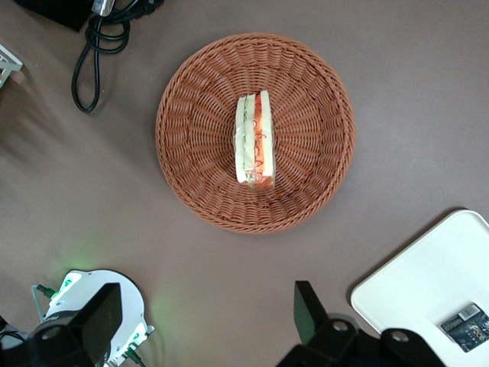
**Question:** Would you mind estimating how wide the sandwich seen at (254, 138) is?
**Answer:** The breadth of the sandwich seen at (254, 138) is about 5.3 cm.

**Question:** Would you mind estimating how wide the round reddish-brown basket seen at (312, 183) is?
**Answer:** The breadth of the round reddish-brown basket seen at (312, 183) is about 29.0 cm.

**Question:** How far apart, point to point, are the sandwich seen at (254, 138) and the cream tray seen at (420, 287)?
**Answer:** The cream tray seen at (420, 287) lies at a distance from the sandwich seen at (254, 138) of about 41.3 cm.

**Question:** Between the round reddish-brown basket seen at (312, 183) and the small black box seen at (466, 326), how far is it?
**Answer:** The small black box seen at (466, 326) and the round reddish-brown basket seen at (312, 183) are 37.8 cm apart.

